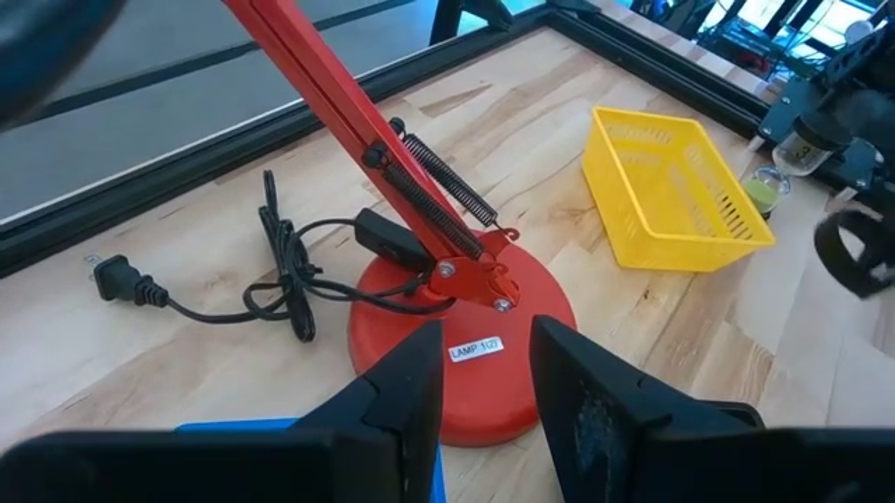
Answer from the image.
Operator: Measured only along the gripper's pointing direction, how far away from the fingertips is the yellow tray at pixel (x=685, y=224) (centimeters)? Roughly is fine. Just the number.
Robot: 31
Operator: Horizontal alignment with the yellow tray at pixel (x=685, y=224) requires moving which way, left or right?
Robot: right
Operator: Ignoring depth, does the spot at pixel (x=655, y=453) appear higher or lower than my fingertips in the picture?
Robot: lower
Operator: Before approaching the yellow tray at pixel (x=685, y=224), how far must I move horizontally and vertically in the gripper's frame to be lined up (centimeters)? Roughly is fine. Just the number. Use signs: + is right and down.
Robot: (21, 6)
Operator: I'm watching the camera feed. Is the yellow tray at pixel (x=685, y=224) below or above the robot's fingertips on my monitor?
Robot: above
